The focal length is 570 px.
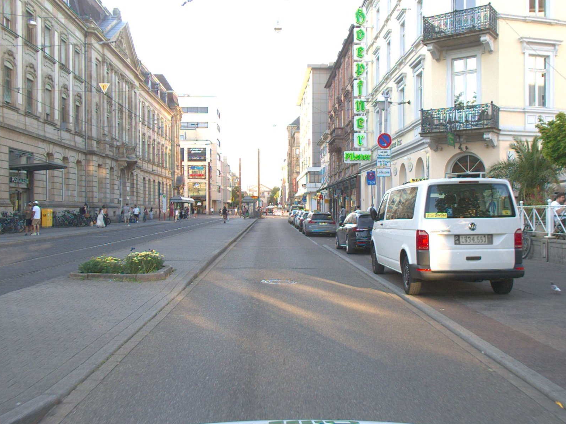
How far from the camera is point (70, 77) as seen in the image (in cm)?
4859

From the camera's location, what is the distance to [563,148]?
15844 millimetres

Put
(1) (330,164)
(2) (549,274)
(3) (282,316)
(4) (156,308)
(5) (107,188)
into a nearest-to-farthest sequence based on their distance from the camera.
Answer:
1. (3) (282,316)
2. (4) (156,308)
3. (2) (549,274)
4. (5) (107,188)
5. (1) (330,164)

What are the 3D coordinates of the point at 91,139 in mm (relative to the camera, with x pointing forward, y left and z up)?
(52618, 17604, 6352)

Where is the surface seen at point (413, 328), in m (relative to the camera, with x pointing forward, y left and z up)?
(7.20, -1.65, -1.39)

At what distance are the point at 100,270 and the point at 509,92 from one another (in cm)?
1920

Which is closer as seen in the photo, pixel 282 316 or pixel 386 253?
pixel 282 316

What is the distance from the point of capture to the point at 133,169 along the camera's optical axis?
66894 mm

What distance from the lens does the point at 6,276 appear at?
11945mm

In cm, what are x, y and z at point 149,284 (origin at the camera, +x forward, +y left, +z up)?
(1080, 253, -132)

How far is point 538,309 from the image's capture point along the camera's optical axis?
324 inches

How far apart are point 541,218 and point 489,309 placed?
27.6 feet

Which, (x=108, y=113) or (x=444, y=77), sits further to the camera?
(x=108, y=113)

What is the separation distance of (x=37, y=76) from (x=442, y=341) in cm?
4137

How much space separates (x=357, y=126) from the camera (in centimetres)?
4031

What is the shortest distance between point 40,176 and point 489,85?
31.9 meters

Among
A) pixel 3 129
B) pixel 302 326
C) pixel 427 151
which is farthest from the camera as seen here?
pixel 3 129

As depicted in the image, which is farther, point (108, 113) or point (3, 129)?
point (108, 113)

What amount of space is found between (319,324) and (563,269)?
8048mm

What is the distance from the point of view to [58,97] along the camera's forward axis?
45936 mm

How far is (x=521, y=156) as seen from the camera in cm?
2149

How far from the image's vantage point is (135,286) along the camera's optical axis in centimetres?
1064

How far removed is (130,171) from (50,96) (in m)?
20.2
